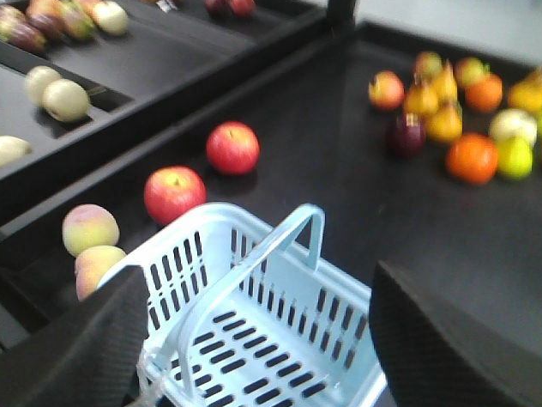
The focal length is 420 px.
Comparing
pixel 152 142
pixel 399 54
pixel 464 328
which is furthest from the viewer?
pixel 399 54

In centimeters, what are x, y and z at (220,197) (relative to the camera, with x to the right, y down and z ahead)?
(-9.2, -1.2, 77.0)

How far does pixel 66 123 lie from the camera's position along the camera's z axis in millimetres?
890

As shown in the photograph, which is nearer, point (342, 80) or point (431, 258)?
point (431, 258)

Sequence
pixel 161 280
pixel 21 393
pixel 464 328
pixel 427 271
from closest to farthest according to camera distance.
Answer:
pixel 21 393
pixel 464 328
pixel 161 280
pixel 427 271

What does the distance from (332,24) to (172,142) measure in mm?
724

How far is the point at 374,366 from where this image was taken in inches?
15.92

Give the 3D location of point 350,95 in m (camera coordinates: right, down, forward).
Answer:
(0.199, -0.272, 1.067)

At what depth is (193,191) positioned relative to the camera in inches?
26.23

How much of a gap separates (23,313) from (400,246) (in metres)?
0.551

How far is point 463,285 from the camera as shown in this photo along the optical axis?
0.648m

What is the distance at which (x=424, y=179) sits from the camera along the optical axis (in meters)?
0.827

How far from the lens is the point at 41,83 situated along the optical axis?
89.5 cm

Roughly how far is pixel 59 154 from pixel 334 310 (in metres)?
0.525

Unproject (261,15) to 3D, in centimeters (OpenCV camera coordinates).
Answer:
(-3.4, -63.9, 142.0)

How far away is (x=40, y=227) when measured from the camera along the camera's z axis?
0.623 meters

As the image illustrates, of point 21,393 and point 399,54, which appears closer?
point 21,393

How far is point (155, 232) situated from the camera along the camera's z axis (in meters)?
0.687

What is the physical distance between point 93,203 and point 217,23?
0.888 m

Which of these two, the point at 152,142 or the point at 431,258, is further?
the point at 152,142

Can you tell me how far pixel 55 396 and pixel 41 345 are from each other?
1.7 cm

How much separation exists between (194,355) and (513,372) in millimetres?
521

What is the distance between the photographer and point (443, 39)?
1178 millimetres
